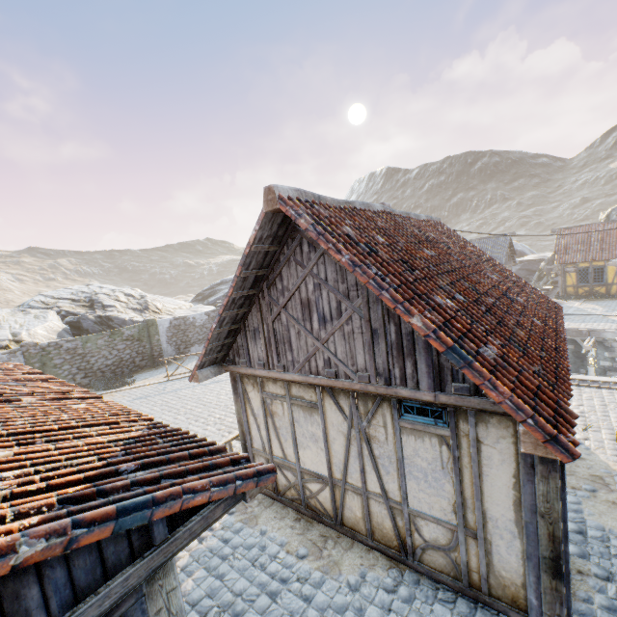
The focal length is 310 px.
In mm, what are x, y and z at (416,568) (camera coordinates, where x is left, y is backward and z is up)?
(-1693, -4816, -4056)

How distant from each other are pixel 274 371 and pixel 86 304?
27.8 metres

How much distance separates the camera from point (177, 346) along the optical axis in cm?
2253

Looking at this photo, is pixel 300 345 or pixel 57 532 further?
pixel 300 345

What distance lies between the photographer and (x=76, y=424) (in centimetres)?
370

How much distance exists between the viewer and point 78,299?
2670 cm

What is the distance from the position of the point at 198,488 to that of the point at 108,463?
0.91 meters

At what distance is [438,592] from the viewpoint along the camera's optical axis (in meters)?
4.50

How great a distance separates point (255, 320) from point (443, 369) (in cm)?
340

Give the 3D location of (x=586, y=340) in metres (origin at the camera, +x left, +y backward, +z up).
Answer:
(-13.73, -15.23, -1.59)

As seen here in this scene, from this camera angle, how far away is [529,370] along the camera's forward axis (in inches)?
141

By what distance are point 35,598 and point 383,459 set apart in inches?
169

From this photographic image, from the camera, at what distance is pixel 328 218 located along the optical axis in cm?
442

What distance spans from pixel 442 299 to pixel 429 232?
155 inches

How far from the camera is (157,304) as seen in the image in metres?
30.0

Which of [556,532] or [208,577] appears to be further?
[208,577]

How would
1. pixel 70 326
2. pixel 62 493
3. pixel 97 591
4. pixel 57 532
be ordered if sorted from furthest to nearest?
pixel 70 326 → pixel 62 493 → pixel 97 591 → pixel 57 532

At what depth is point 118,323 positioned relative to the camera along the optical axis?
21.9 meters

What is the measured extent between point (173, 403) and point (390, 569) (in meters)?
11.3

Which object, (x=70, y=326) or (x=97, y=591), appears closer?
(x=97, y=591)

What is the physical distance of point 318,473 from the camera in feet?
19.1

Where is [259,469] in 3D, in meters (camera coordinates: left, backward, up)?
(0.44, -2.76, -1.45)

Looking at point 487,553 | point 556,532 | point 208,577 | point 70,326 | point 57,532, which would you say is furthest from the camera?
point 70,326
